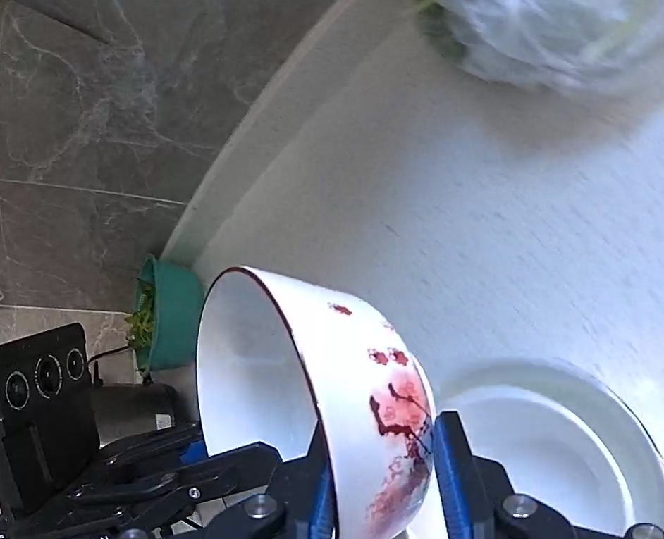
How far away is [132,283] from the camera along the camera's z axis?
30.73 inches

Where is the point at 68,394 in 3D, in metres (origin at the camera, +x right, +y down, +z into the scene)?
(-0.139, 0.059, 0.188)

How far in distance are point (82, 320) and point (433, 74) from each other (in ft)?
2.838

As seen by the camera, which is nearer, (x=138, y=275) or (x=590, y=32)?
(x=590, y=32)

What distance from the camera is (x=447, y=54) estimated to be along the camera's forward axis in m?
0.261

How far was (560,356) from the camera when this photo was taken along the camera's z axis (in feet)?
0.662

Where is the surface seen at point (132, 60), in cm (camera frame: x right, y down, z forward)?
(-19.8, -20.6, 35.5)

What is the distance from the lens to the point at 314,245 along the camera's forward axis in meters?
0.412

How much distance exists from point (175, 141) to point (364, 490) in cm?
47.5

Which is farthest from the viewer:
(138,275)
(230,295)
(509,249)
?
(138,275)

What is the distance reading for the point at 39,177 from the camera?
0.460 metres

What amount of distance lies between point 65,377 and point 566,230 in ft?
0.899

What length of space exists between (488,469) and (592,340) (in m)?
0.141

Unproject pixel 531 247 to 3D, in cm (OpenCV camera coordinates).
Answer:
(11.2, -1.4, 22.6)

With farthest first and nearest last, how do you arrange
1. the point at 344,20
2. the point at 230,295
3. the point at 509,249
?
1. the point at 344,20
2. the point at 509,249
3. the point at 230,295

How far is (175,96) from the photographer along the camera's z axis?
1.351 feet

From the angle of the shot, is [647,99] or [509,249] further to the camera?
[509,249]

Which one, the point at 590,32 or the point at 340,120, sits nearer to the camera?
the point at 590,32

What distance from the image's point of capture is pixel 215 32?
34.8cm

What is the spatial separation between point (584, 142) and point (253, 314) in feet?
0.638

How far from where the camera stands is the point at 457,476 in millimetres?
81

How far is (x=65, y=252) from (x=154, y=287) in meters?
0.178

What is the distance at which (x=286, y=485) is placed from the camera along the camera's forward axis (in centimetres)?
8.4
